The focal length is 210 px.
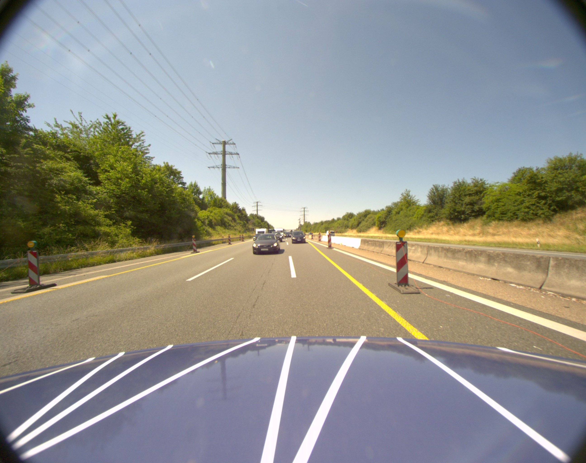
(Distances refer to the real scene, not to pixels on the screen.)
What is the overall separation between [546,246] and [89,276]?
32453 mm

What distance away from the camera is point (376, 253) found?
13.3 m

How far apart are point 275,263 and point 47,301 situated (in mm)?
7859

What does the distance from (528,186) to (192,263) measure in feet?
126

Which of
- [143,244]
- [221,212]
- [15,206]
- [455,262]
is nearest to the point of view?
[455,262]

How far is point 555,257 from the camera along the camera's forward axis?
12.9m

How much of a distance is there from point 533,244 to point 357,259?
20.5 metres

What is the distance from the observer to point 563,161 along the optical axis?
76.4 feet

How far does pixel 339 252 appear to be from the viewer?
1464 centimetres

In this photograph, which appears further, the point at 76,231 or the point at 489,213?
the point at 489,213

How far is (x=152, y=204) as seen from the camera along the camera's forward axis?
19301mm

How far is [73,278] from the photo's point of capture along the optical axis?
28.2ft

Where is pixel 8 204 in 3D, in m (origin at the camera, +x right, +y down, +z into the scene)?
(-14.86, -1.54, 10.70)

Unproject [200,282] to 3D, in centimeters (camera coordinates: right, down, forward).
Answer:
(-327, 169, 718)

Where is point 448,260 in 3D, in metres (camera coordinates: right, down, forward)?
(5.63, 0.96, 7.51)

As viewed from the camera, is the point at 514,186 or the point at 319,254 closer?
the point at 319,254

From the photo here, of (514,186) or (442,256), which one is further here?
(514,186)

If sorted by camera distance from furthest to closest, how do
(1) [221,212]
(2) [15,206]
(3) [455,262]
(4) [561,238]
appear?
(1) [221,212], (4) [561,238], (2) [15,206], (3) [455,262]

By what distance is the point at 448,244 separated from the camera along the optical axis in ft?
83.7

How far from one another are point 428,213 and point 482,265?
44.7 meters

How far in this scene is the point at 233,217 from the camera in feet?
224

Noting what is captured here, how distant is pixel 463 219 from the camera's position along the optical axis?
35393 millimetres

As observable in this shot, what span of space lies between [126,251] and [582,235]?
37.5m
